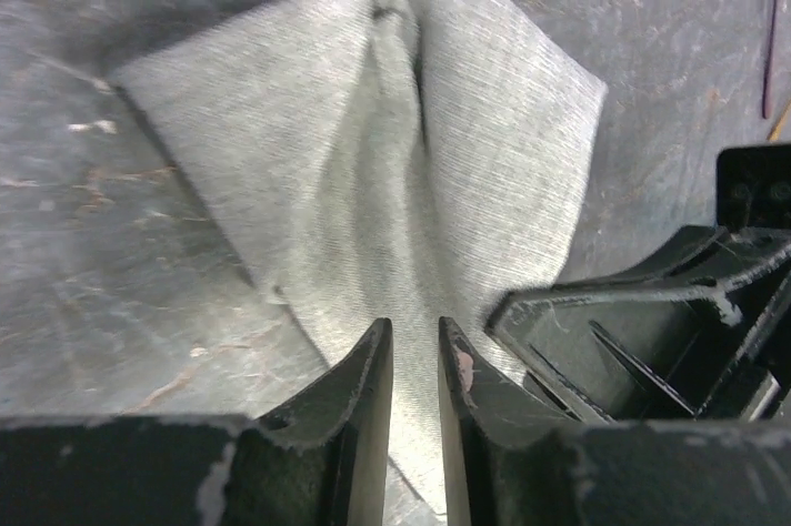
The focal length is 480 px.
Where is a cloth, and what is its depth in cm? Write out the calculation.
Location: (374, 124)
Opposite edges: (272, 297), (574, 63)
Size in pixels = √((574 - 272)² + (297 - 63)²) = 382 px
True size ≈ 12.6 cm
Distance = focal length · true size / size in pixels = 480 · 12.6 / 382 = 15.8 cm
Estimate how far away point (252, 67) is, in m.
0.128
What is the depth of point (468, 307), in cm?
15.3
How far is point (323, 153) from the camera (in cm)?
14.7
